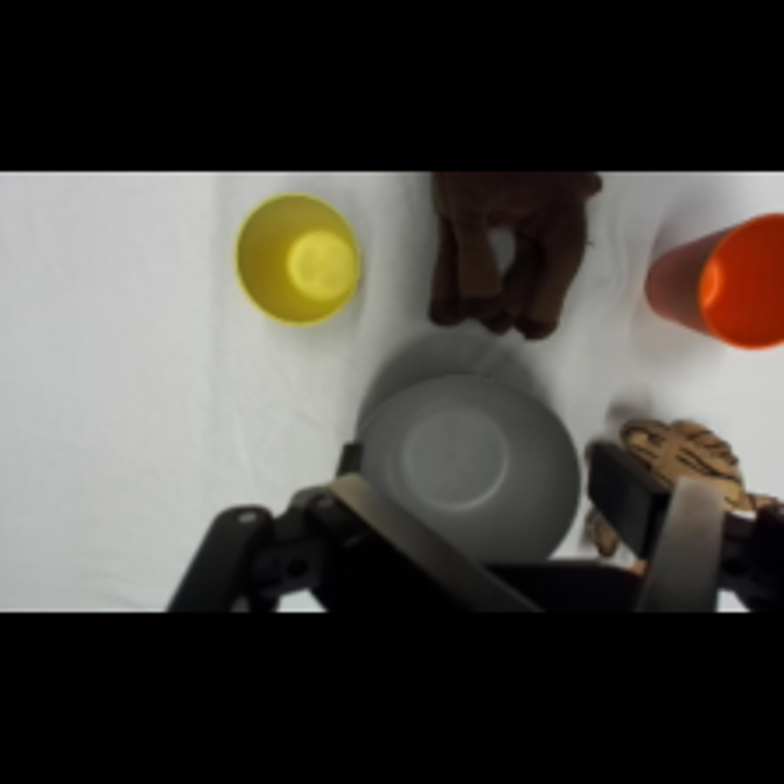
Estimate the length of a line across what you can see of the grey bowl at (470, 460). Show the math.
Actual size ≈ 17.0 cm
Edge pixels: (394, 396), (566, 528)
Size in the image = √((566 - 394)² + (528 - 396)²) = 217 px
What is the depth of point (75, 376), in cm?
36.4
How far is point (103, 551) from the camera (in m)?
0.403
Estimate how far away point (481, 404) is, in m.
0.352
